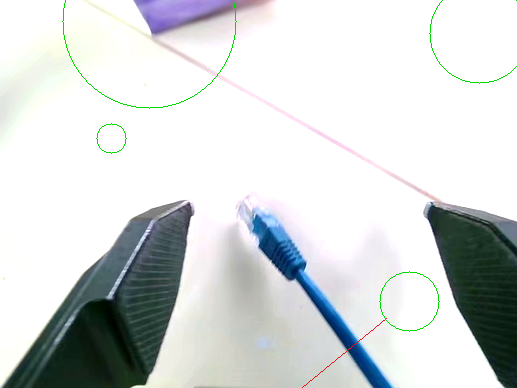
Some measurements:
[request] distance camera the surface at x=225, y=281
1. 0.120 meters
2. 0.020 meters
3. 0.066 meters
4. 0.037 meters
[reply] 1
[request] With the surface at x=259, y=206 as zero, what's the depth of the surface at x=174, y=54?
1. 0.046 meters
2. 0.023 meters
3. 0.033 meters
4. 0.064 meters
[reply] 4
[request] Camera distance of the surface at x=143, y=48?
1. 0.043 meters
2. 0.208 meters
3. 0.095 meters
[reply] 2
